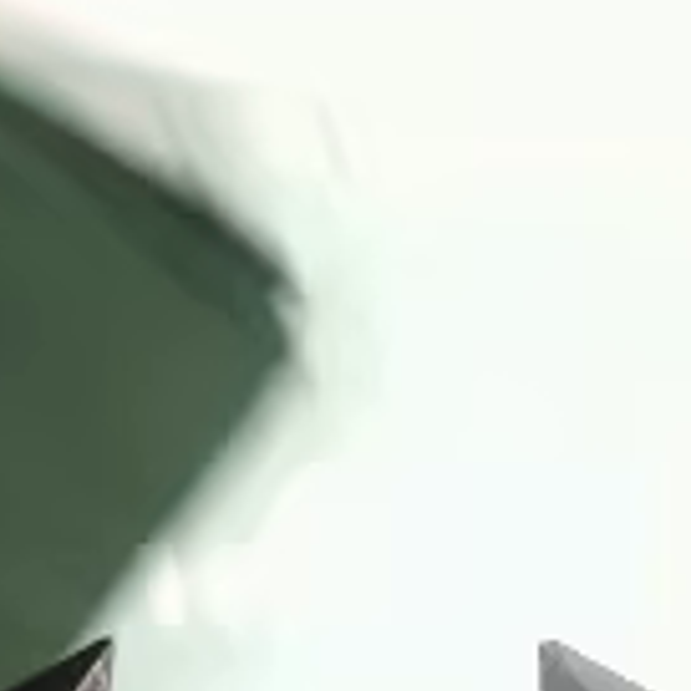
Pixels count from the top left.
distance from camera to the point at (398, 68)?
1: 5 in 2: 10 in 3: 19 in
2: 10 in
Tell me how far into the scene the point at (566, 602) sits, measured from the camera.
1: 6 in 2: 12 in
2: 12 in
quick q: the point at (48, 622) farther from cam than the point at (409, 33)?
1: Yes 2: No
1: Yes
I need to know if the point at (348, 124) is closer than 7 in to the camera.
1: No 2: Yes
1: No
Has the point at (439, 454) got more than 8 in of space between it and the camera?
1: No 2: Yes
2: Yes
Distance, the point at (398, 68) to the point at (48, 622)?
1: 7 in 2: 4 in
1: 7 in
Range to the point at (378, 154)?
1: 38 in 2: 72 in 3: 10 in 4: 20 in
3: 10 in
